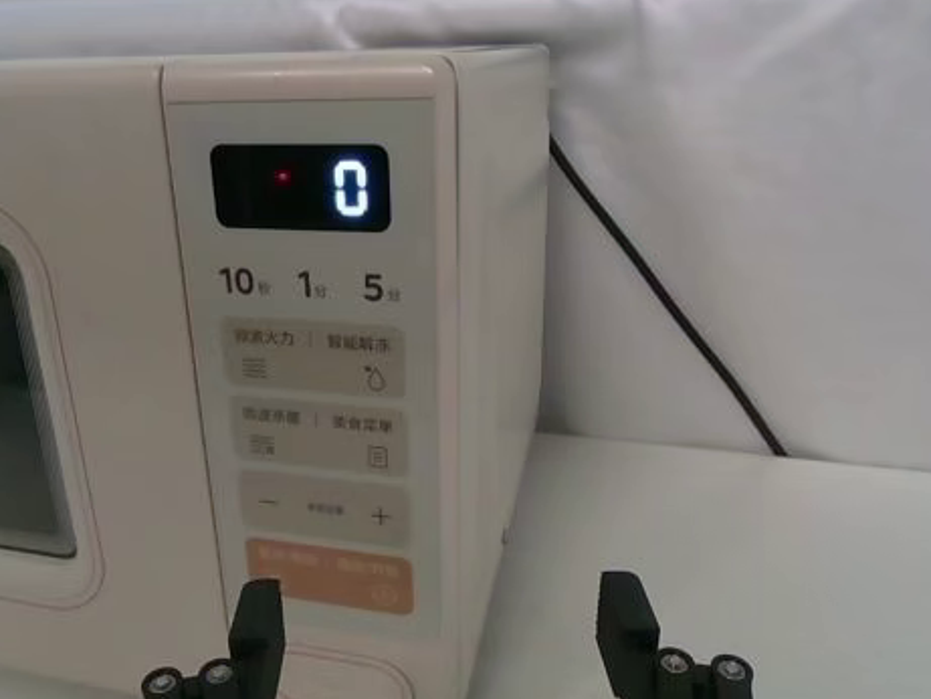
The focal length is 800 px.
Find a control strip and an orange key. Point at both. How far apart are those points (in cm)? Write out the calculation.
Control strip: at (314, 382), depth: about 24.3 cm
Orange key: at (334, 578), depth: about 26.7 cm
Offset across the image: about 6.7 cm
Depth offset = 26.7 - 24.3 = 2.4 cm
Distance = sqrt(offset across the image^2 + depth offset^2) = sqrt(6.7^2 + 2.4^2) = 7.1 cm
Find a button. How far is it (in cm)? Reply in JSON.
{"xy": [344, 685], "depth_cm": 28.3}
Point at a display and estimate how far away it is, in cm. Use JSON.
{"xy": [352, 186], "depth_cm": 21.9}
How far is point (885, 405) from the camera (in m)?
0.48
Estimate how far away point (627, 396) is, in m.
0.54
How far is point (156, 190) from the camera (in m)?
0.23
